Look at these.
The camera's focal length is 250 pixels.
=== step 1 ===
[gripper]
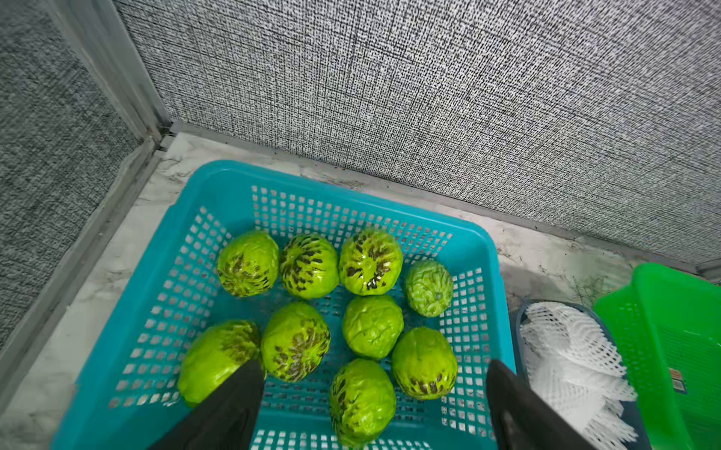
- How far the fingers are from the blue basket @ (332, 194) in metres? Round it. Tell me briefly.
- Looks like 0.21 metres.
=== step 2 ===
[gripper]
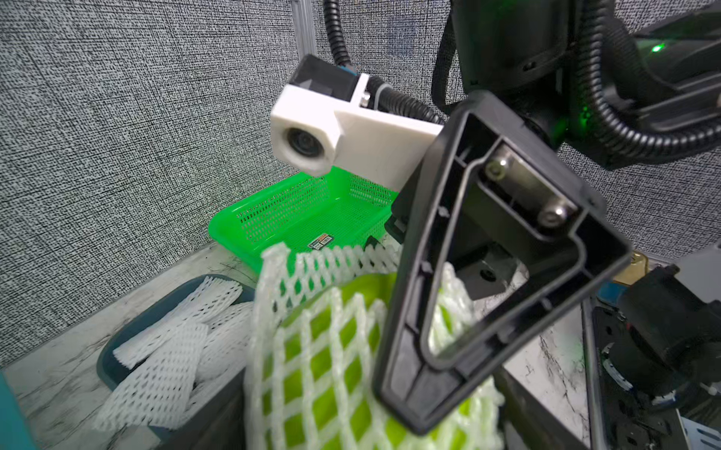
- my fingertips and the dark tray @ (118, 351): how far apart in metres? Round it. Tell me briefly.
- Distance is 0.34 metres.
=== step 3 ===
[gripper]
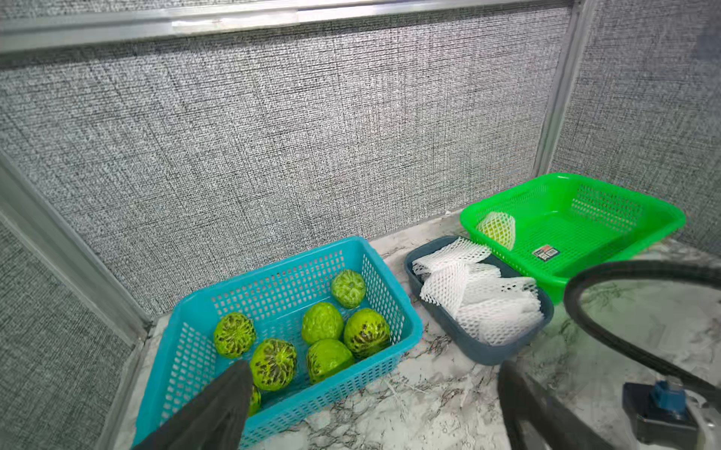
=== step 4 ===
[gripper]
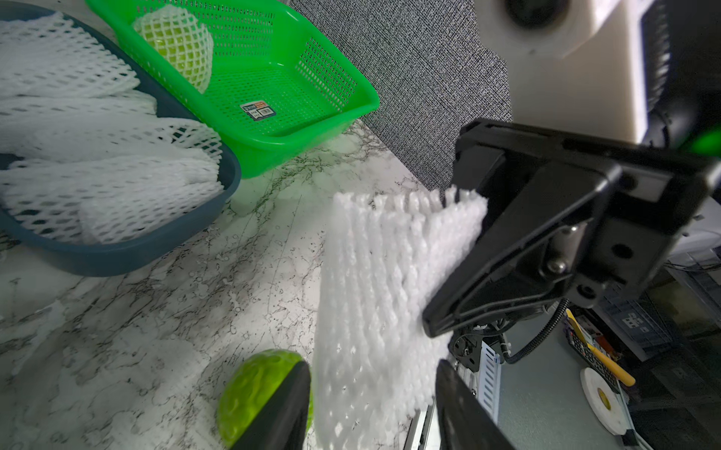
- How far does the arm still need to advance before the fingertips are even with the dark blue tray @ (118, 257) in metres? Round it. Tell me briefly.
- About 0.09 metres, forward only.
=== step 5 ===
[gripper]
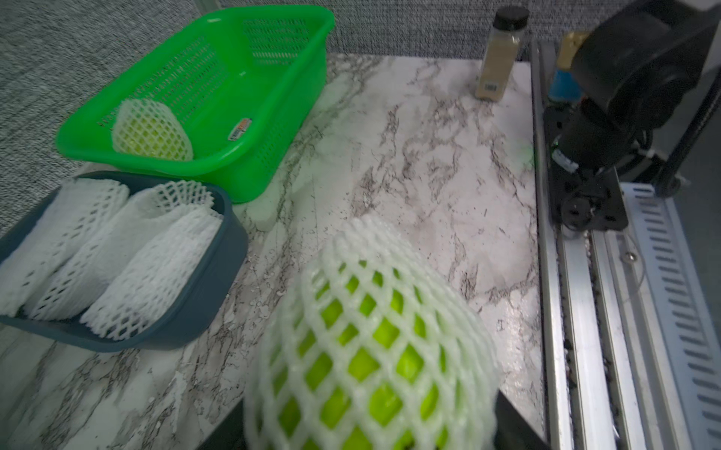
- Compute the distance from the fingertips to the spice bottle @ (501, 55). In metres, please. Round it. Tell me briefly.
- The fingertips are 0.42 metres from the spice bottle @ (501, 55).
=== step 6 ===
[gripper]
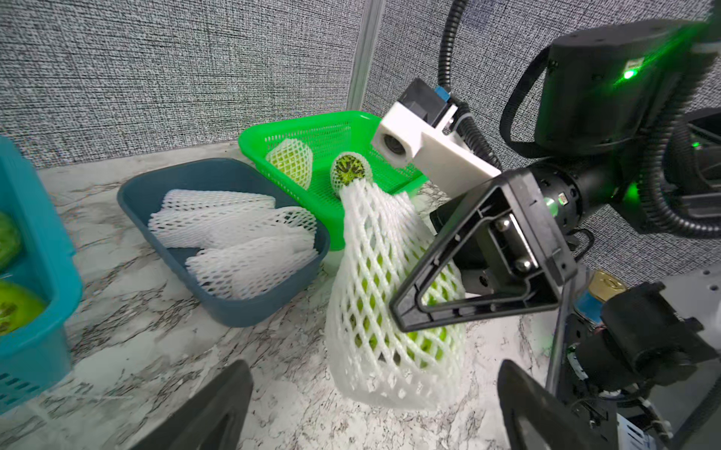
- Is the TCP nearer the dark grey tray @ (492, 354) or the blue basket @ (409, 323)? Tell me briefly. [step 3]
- That's the blue basket.
